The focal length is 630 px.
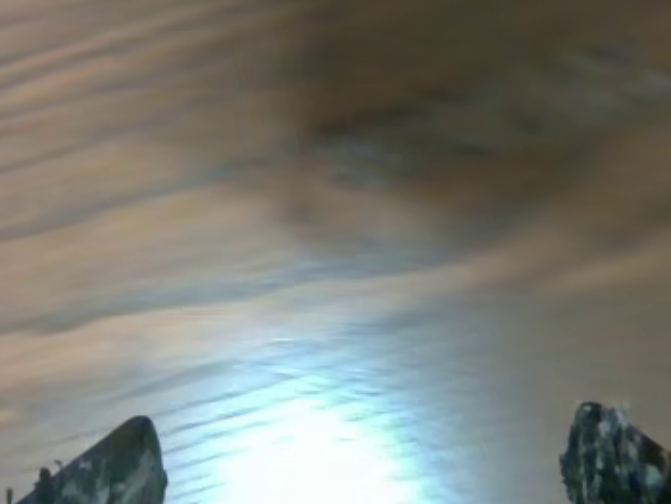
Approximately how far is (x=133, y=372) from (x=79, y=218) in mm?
42

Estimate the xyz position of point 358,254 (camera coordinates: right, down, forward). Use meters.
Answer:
(0.006, 0.001, 0.153)

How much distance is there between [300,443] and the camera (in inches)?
6.37

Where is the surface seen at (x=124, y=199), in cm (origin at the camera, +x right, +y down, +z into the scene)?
(-5.2, -1.3, 15.6)

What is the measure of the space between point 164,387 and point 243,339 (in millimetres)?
25

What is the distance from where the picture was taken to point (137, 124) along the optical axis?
0.500 ft

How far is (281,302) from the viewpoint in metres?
0.156

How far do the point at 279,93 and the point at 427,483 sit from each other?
10.5cm

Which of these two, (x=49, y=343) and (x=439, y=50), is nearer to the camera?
(x=439, y=50)

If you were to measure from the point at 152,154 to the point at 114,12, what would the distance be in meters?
0.034

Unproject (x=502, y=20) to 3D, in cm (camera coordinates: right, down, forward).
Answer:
(3.8, -5.3, 14.1)

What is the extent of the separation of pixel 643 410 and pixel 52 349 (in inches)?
5.95

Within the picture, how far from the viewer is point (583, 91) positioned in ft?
0.466

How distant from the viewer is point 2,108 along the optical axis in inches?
6.09

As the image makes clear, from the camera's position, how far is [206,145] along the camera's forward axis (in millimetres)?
152

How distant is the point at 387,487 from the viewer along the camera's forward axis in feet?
0.531

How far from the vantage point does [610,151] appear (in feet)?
0.471

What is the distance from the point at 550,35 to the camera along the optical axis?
0.141m

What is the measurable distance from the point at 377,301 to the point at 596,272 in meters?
0.053
